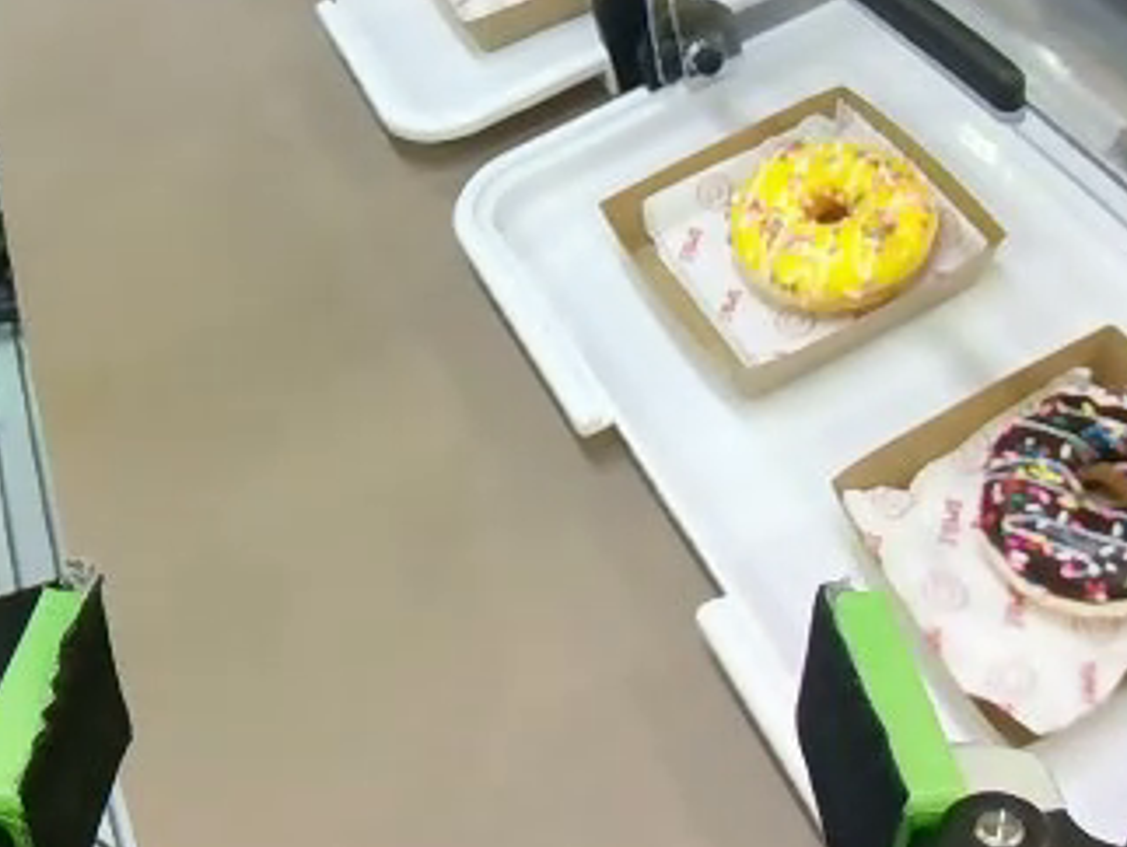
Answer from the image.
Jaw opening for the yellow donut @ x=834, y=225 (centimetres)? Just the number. 9.5
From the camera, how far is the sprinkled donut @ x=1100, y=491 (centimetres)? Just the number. 41.2
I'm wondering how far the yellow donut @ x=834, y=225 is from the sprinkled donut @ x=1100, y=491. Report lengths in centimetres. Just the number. 17.7
